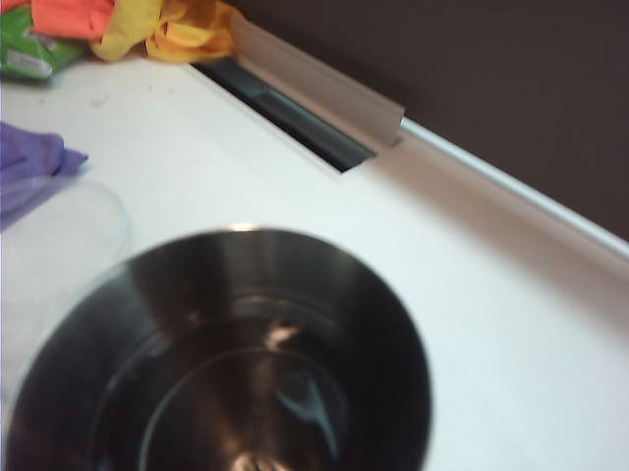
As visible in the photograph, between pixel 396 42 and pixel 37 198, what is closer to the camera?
pixel 37 198

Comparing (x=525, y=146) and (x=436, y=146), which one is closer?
(x=525, y=146)

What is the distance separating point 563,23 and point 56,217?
50.5 centimetres

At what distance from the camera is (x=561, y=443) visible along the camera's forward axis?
31.9 cm

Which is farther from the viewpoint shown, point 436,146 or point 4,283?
point 436,146

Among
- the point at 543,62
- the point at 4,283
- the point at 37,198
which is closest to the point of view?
the point at 4,283

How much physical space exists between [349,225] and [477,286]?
0.452 ft

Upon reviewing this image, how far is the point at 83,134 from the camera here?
1.794ft

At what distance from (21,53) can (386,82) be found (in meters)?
0.488

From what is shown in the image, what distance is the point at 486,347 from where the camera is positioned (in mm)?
371

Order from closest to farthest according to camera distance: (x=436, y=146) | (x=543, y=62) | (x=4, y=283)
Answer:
(x=4, y=283) < (x=543, y=62) < (x=436, y=146)

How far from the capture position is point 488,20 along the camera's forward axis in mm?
439

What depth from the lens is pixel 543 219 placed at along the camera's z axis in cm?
49.1

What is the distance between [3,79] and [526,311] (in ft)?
2.399

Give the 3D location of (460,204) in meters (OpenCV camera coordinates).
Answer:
(0.157, -0.033, 0.500)

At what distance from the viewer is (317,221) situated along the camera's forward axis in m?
0.466

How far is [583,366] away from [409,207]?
22.0cm

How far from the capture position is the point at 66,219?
1.453 feet

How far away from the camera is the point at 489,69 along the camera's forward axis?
1.518 feet

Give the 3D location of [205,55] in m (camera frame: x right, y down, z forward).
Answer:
(-0.181, -0.283, 0.709)

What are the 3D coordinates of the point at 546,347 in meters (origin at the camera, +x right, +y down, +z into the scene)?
(0.189, 0.095, 0.375)

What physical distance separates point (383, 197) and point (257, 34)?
0.354 m

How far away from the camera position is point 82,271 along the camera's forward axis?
399mm
